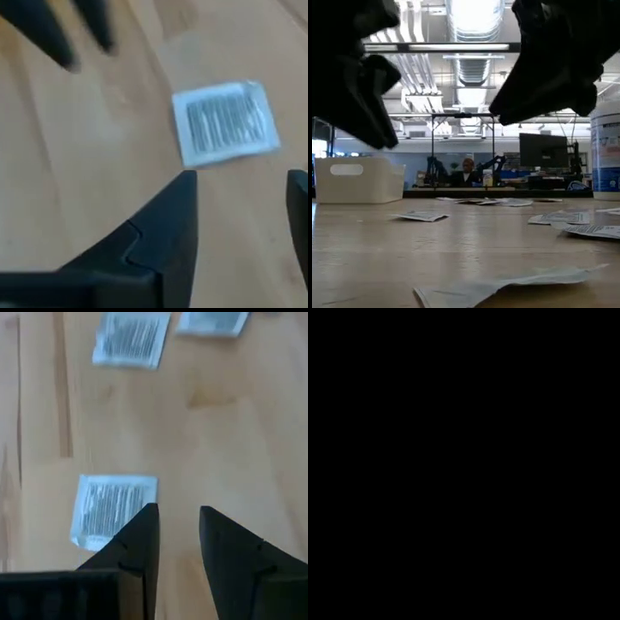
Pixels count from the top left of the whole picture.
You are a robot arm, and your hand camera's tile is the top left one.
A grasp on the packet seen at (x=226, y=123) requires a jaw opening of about 57 mm.
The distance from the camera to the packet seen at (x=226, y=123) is 233 mm.
